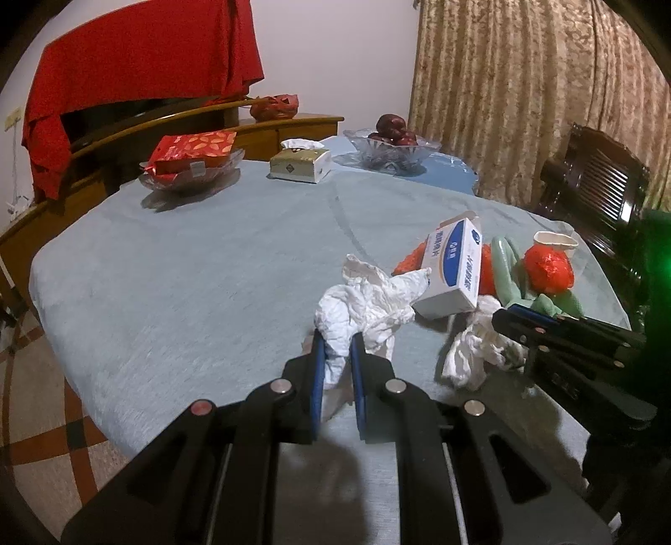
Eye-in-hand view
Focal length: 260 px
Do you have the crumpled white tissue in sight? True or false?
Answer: True
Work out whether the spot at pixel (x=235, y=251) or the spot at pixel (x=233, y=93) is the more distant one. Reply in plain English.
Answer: Farther: the spot at pixel (x=233, y=93)
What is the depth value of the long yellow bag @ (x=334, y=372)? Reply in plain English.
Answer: I don't see a long yellow bag.
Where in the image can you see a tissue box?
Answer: (x=300, y=163)
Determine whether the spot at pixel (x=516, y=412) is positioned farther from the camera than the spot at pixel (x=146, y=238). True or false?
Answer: False
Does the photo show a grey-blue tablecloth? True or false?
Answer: True
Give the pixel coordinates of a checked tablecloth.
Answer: No checked tablecloth in view, so I can't say.
